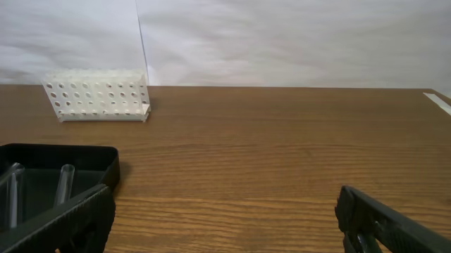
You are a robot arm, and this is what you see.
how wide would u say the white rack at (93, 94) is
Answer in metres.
I'd put it at 0.101 m.
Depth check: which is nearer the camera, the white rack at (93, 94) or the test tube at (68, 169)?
It's the test tube.
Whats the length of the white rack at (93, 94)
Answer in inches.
I'd say 7.6 in.
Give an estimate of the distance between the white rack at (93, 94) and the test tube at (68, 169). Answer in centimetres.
roughly 16.6 cm
